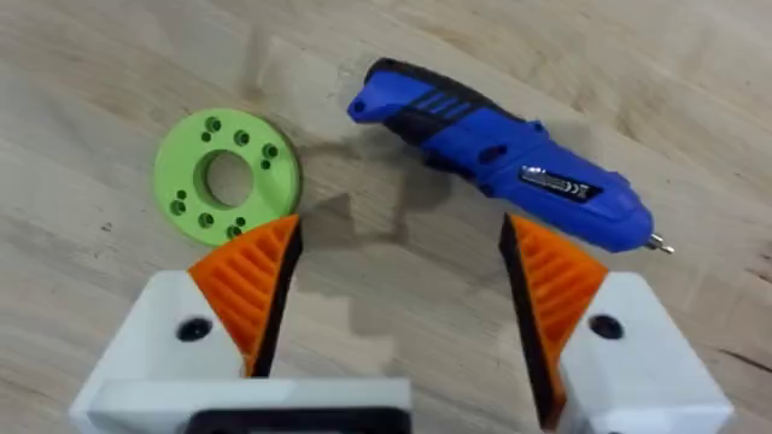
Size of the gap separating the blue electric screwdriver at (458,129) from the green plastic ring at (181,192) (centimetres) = 4.2
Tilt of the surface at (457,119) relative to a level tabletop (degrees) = 6
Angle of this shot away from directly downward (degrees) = 7
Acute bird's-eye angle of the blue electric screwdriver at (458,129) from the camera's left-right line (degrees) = 25
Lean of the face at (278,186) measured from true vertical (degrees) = 88
